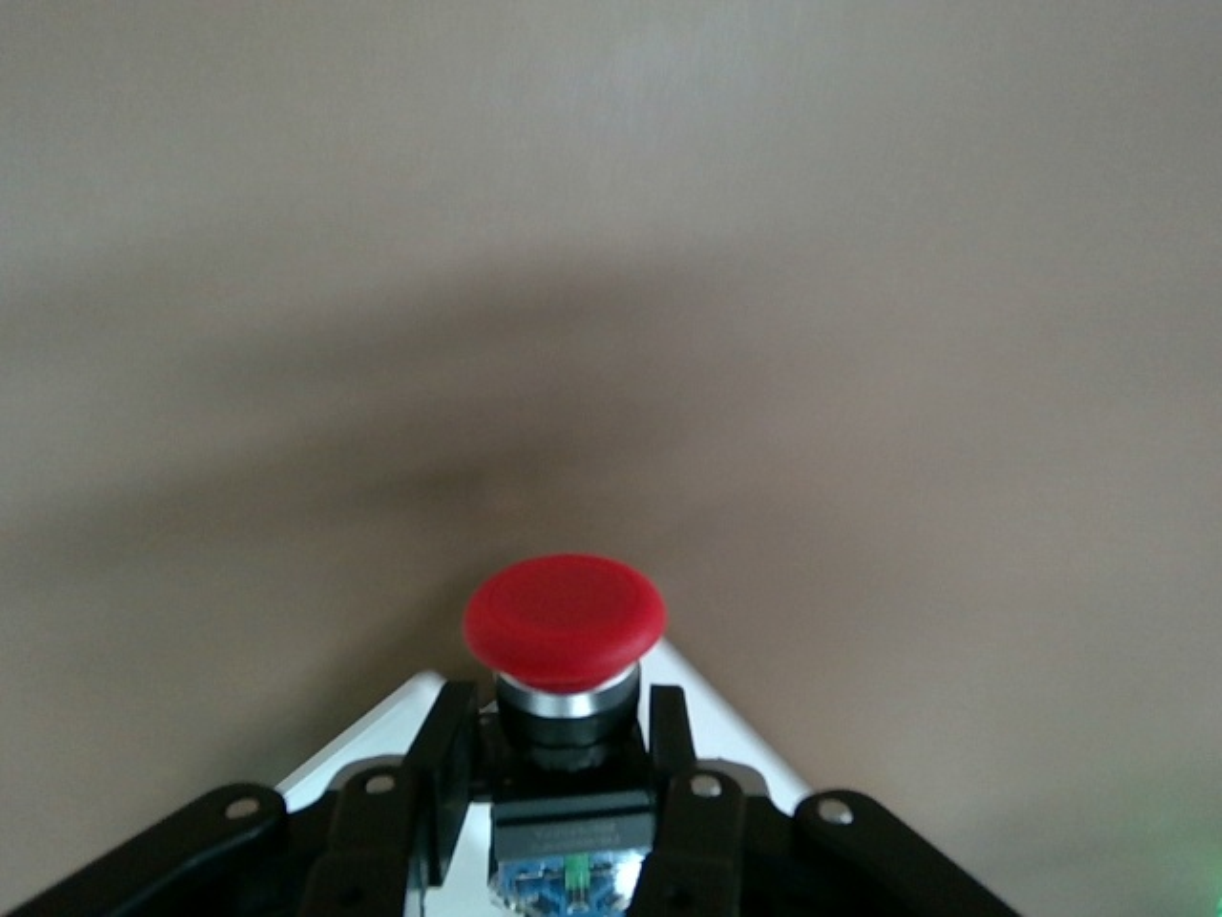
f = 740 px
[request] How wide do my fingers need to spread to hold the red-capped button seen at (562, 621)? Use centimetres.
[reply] 3.9 cm
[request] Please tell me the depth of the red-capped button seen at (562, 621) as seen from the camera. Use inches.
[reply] 5.7 in
